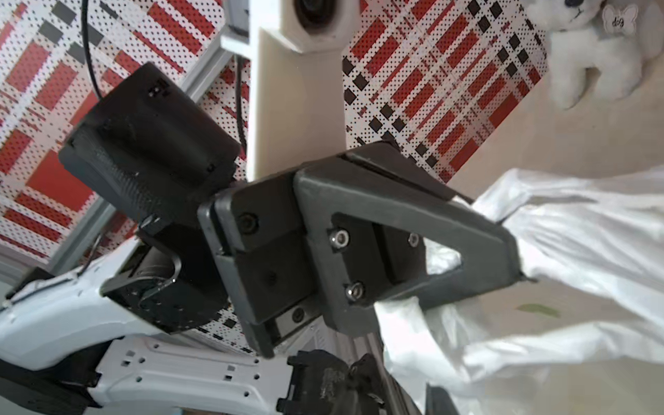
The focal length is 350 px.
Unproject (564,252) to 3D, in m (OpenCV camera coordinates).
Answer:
(0.055, 0.010, 0.073)

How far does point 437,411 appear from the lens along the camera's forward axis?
0.078m

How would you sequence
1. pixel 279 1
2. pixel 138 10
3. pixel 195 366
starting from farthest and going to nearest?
pixel 138 10
pixel 195 366
pixel 279 1

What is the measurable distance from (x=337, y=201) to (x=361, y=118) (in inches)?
21.31

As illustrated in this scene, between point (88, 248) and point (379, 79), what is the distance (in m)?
0.549

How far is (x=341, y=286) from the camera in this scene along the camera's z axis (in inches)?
5.29

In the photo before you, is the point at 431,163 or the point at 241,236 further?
the point at 431,163

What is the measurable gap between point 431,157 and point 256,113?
0.601m

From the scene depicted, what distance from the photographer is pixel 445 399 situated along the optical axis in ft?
0.269

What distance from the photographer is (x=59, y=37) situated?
545 mm

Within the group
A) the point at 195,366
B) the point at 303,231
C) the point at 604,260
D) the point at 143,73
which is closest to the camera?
the point at 604,260

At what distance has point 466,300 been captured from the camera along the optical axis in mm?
108

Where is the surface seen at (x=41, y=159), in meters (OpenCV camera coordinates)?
(-0.420, -0.064, 0.597)

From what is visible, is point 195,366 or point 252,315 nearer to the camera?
point 252,315

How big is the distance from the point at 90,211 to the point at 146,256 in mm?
418

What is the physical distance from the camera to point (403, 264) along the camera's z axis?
0.471ft

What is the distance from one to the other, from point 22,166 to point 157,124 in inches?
21.54

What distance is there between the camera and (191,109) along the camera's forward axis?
197 mm

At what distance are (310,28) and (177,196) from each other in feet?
0.385

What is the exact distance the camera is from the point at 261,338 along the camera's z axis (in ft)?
0.465

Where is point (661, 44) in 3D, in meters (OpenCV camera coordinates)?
(0.452, -0.211, 0.416)

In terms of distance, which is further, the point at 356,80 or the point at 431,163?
the point at 431,163

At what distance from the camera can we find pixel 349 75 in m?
0.611
